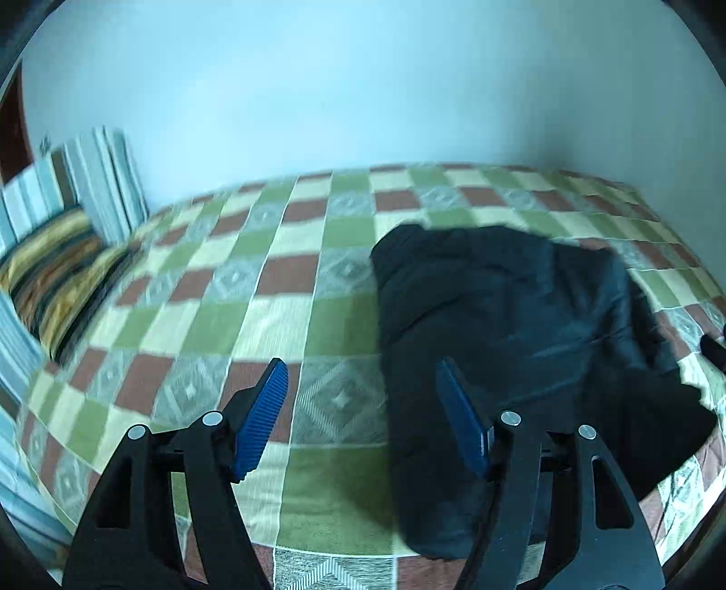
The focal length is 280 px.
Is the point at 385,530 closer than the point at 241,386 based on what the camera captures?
Yes

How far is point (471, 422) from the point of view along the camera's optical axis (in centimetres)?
7.6

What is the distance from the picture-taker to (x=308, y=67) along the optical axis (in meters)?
0.556

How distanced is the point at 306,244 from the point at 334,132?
1.373ft

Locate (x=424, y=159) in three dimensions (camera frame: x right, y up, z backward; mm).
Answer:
(185, 402, -738)

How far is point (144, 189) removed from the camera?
0.765 m

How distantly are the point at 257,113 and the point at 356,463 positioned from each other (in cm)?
84.5

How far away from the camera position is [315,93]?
0.612 m

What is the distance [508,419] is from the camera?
70mm

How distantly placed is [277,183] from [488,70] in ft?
2.291

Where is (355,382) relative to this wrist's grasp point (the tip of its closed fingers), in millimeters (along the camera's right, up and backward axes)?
(-6, -55, -165)

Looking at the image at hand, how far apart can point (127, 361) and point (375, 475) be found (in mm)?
408

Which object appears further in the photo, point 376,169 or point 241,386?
point 376,169

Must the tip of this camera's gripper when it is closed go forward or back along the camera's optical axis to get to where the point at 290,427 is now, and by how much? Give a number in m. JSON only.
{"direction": "forward", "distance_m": 0.127}

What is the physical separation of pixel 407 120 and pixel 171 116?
736mm

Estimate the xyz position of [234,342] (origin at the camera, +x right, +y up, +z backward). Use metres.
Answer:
(-0.169, -0.058, -0.351)

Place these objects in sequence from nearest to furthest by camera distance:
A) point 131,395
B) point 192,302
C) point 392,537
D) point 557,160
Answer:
point 392,537, point 131,395, point 192,302, point 557,160

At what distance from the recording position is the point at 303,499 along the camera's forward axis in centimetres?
19.9

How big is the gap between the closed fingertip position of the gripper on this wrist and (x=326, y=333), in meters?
0.224

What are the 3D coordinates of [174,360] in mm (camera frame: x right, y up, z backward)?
(-264, -86, -332)

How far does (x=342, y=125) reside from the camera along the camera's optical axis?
0.678 meters

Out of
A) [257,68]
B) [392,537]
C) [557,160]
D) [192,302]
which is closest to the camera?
[392,537]

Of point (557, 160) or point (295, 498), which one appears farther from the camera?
point (557, 160)

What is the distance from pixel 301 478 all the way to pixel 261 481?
0.041 meters

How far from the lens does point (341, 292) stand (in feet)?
1.311

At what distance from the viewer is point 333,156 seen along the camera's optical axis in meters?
0.740

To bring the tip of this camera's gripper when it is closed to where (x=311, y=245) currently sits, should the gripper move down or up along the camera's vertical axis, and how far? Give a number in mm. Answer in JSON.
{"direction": "up", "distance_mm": 129}
